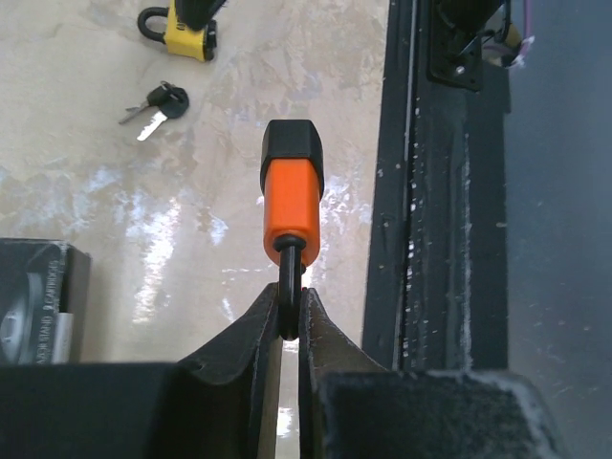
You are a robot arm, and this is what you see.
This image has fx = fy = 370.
camera distance difference point (163, 164) vs the orange padlock at (292, 196):
199 millimetres
camera distance difference point (568, 67) vs point (399, 175):
107 millimetres
camera distance difference point (584, 101) vs point (22, 75):
176 millimetres
point (465, 250) depth from viewpoint:
375 millimetres
depth of point (137, 51):
339 millimetres
